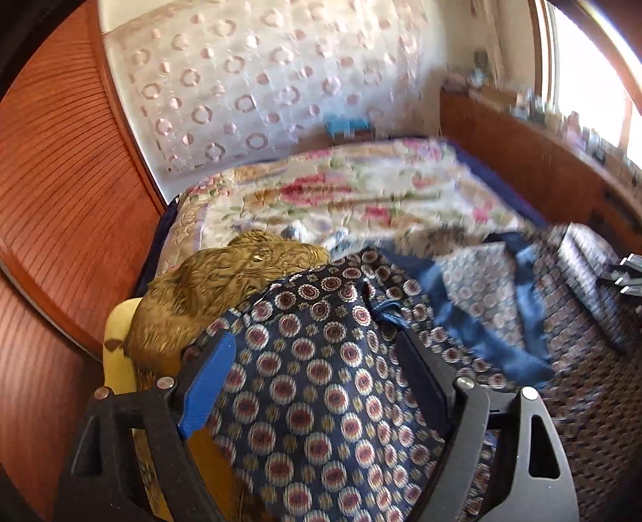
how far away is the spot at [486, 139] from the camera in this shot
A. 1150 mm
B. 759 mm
A

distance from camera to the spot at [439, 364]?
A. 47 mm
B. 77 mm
B

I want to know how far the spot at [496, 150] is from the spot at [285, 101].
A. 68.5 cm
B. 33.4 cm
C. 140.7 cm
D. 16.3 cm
C

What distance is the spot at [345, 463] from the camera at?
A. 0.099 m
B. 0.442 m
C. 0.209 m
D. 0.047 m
A

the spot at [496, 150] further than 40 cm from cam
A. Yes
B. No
A

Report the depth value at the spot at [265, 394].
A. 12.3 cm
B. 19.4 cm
A

